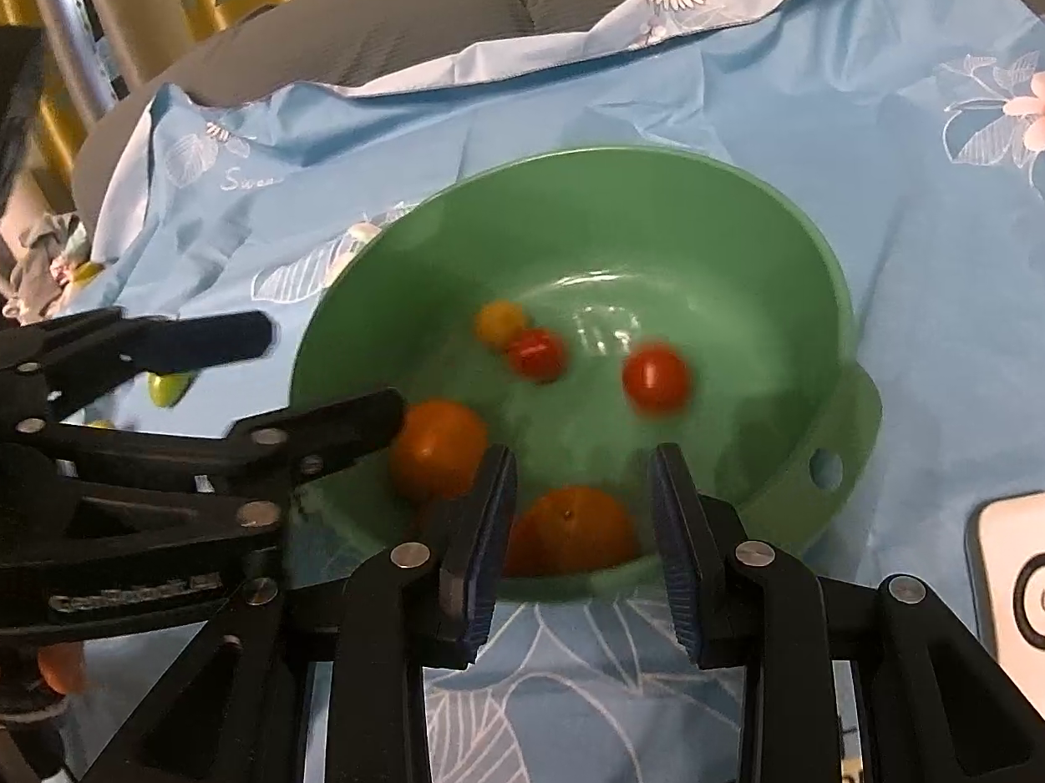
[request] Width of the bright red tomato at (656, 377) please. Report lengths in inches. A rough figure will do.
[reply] ~1 inch.
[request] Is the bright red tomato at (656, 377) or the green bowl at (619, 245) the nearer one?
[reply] The bright red tomato.
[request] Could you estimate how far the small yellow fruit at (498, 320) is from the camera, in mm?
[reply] ~253 millimetres.
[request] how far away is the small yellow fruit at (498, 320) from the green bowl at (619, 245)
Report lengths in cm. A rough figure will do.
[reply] ~7 centimetres.
